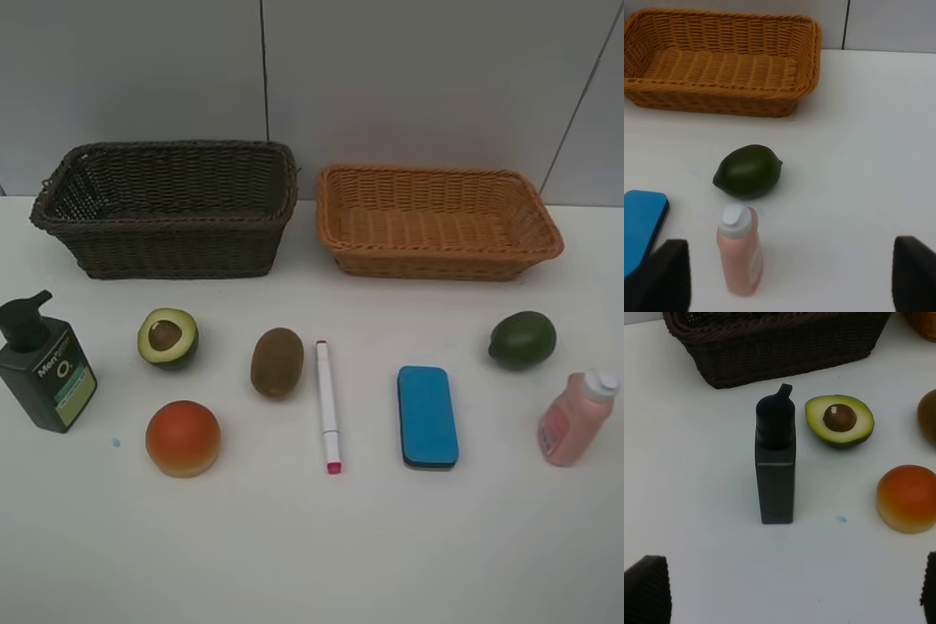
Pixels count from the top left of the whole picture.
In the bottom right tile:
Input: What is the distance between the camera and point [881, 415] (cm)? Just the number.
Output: 52.6
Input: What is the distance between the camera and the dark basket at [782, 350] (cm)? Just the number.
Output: 51.6
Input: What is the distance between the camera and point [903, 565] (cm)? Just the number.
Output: 39.6
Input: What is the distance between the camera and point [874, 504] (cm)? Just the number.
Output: 44.1
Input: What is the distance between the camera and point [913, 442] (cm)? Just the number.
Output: 49.6
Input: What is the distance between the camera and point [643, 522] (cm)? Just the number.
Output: 43.0
